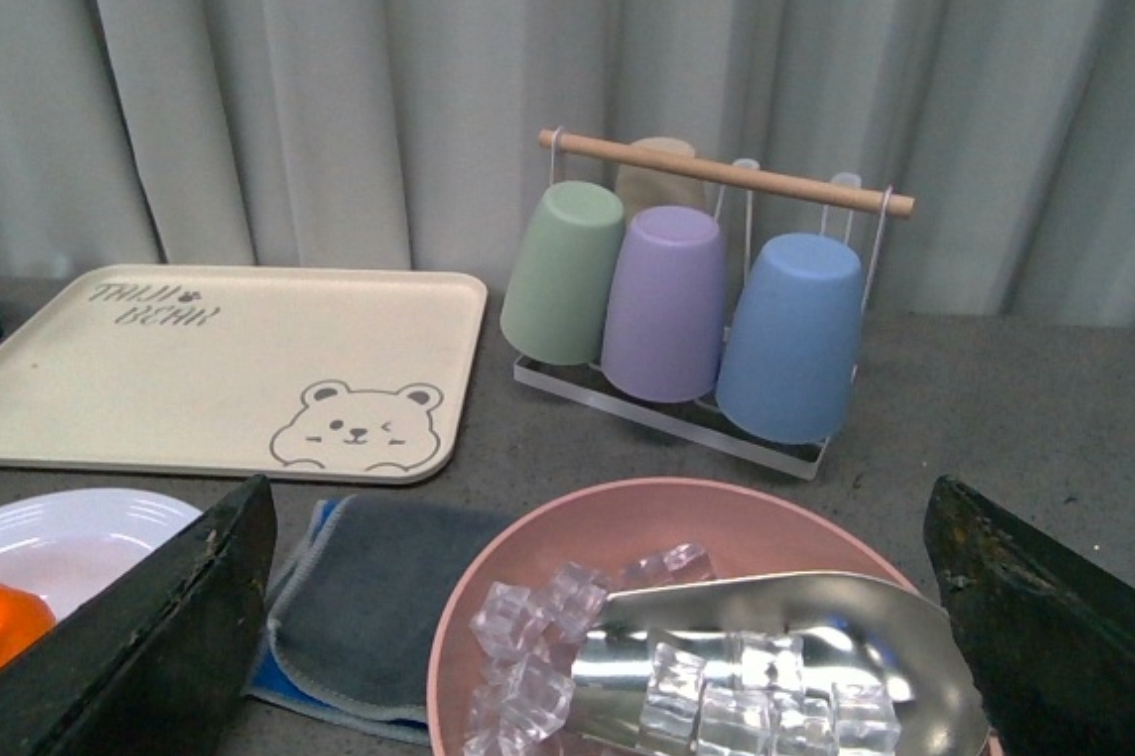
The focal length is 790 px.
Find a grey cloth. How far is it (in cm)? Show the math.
Location: (364, 592)
Endpoints: (328, 721), (410, 501)
Size in pixels = √((410 - 328)² + (721 - 501)²) = 235 px
Physical size ≈ 12.8 cm
Depth = focal length × physical size / size in pixels = 790 × 12.8 / 235 = 43.0 cm
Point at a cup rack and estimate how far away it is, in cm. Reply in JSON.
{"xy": [699, 419], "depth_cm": 54.1}
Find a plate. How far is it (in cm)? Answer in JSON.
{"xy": [64, 546], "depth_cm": 44.4}
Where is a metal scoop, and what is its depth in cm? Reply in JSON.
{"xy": [866, 628], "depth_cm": 29.6}
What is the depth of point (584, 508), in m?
0.365
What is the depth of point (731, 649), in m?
0.305
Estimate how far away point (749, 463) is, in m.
0.530
